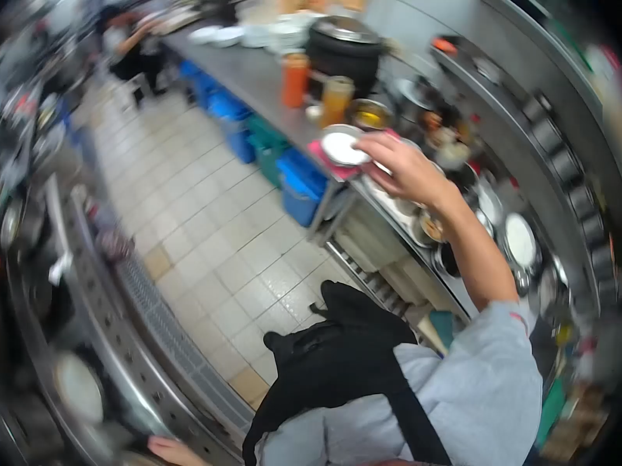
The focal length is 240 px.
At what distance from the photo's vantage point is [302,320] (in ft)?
5.155

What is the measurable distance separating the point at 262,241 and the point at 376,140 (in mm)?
1424

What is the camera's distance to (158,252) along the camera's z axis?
1.602m

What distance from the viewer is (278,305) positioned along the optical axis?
1591 mm

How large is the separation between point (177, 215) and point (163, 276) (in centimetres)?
51.9

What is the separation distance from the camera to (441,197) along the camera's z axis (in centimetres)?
32.2

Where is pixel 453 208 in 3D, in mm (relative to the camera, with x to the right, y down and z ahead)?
(218, -36, 317)

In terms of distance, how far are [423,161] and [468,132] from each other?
0.804m

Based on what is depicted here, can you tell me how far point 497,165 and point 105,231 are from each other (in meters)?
2.631

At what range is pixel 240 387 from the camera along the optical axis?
1.323 metres

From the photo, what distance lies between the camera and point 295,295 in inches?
63.99

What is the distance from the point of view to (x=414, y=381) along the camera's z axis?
20.0 centimetres

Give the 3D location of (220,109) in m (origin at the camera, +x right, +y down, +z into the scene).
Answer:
(-0.570, -0.803, 1.316)

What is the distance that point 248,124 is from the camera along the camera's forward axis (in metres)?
1.288

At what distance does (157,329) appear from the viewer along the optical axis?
139.4 centimetres

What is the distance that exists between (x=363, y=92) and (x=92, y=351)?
5.093 ft

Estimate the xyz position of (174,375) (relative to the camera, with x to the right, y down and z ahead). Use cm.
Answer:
(-93.4, 101.0, 125.4)
